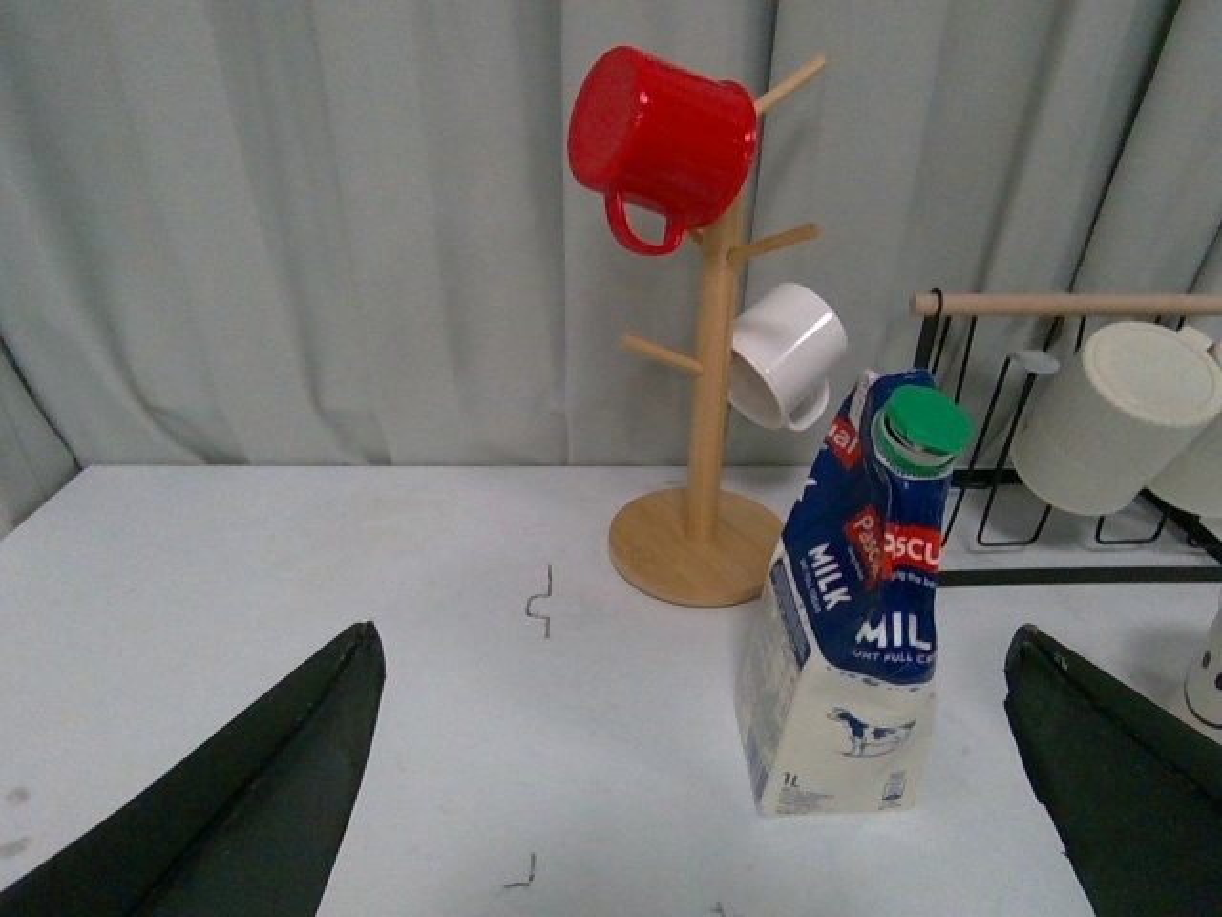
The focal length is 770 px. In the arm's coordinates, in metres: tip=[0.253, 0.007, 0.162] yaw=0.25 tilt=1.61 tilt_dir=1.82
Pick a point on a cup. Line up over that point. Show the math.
Cup: at (663, 138)
Going straight down, the gripper lands: below the image
Offset right in the image ≈ 0.016 m
Offset up in the image ≈ 0.300 m
Image right, in the arm's axes = (cos(yaw), sin(yaw)) = (cos(0.25), sin(0.25)) = (0.969, 0.247)
Image up, in the arm's axes = (-sin(yaw), cos(yaw)) = (-0.247, 0.969)
Move = offset right × image right + offset up × image up = 0.016 × (0.969, 0.247) + 0.300 × (-0.247, 0.969) = (-0.059, 0.295) m
Target = tip + move = (0.253, 0.007) + (-0.059, 0.295) = (0.194, 0.302) m
Distance to move = √((-0.059)² + 0.295²) = 0.301 m
Lined up already (within 0.02 m)? 0.301 ≥ 0.02, so no
